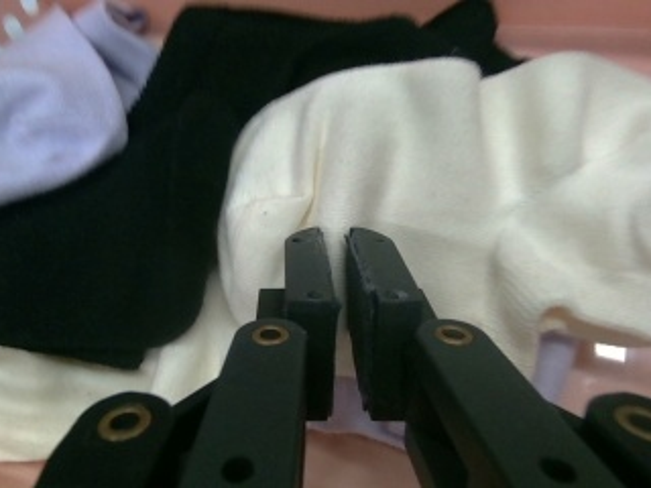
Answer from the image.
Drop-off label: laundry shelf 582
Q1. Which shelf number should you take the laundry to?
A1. The laundry should go to shelf 582.

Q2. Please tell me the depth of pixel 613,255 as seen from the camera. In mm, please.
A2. about 105 millimetres

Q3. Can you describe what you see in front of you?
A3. My dark gripper fingers reach in from the bottom, pointing at a pile of soft fabric items that look like socks. There are cream, black and lavender pieces, overlapping one another. They are lying on a pinkish surface that looks like the inside of a bin or tray.

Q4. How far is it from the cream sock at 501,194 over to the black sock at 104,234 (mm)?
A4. about 119 millimetres

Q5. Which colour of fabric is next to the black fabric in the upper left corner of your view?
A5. The lavender fabric

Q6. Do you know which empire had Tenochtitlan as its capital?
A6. The Aztec Empire

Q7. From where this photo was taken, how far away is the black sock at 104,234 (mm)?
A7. about 141 millimetres

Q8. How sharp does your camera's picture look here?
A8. It's a bit soft and grainy, though the main shapes are still easy to make out.

